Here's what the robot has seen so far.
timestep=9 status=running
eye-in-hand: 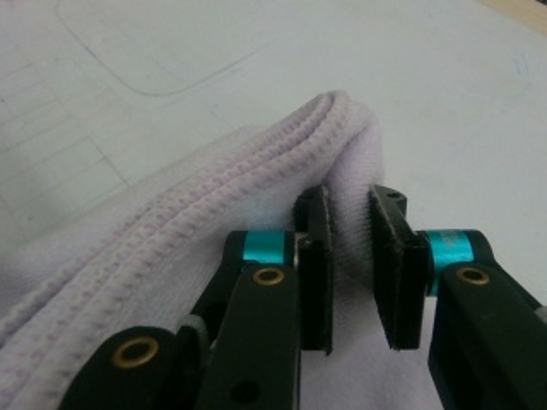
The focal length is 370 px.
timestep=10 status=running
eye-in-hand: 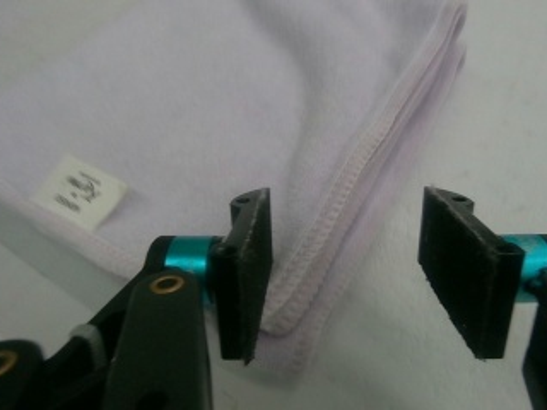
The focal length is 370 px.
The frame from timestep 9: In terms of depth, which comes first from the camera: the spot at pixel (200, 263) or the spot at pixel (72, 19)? The spot at pixel (200, 263)
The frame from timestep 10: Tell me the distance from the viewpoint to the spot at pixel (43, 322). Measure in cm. 14.4 centimeters
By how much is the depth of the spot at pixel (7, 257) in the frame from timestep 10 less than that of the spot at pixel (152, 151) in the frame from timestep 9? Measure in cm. 3.4 centimeters
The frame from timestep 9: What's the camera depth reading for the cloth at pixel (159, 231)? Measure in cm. 9.6 centimeters
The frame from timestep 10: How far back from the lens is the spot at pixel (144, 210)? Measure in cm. 16.5 centimeters
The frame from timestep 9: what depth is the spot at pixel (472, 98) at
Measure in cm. 20.4 centimeters
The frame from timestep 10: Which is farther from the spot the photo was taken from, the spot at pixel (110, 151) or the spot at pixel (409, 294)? The spot at pixel (110, 151)
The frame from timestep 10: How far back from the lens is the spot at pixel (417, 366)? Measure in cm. 11.7 centimeters
